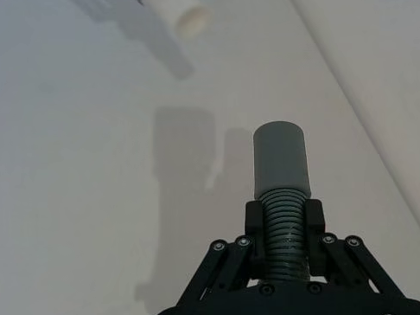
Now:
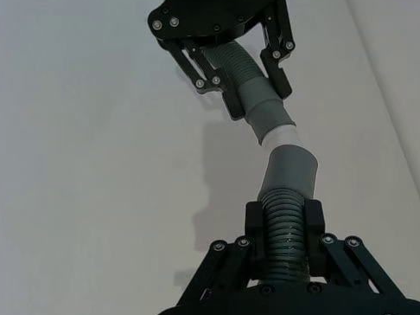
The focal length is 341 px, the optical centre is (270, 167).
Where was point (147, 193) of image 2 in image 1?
[20, 127]
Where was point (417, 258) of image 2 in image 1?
[353, 155]
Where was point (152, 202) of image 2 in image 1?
[29, 137]
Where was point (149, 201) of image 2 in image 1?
[25, 136]
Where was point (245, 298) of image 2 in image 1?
on the gripper
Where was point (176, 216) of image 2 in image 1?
[65, 148]
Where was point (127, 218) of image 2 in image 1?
out of view
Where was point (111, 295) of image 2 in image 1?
out of view
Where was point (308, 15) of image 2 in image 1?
out of view
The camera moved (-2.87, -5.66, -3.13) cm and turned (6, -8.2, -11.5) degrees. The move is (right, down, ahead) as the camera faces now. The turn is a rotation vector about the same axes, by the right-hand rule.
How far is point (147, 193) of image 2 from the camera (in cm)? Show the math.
In image 1: (20, 127)
Lens distortion: small
Without the rotation = (20, 127) rotated by (-6, 8.2, 11.5) degrees = (99, 125)
Shift in y = 125 − 193 = -68 px
Pixels from centre = 125 − 167 = -42 px
Depth = (focal length × move down − pixels from centre × move ahead) ÷ shift = (341 × (-5.66) − (-42) × (-3.13)) ÷ (-68) = (-1930.06 − 131.46) ÷ (-68) = -2061.52 ÷ (-68) = 30.3 cm
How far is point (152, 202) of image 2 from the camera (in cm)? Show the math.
In image 1: (29, 137)
Lens distortion: small
Without the rotation = (29, 137) rotated by (-6, 8.2, 11.5) degrees = (104, 135)
Shift in y = 135 − 202 = -67 px
Pixels from centre = 135 − 167 = -32 px
Depth = (focal length × move down − pixels from centre × move ahead) ÷ shift = (341 × (-5.66) − (-32) × (-3.13)) ÷ (-67) = (-1930.06 − 100.16) ÷ (-67) = -2030.22 ÷ (-67) = 30.3 cm
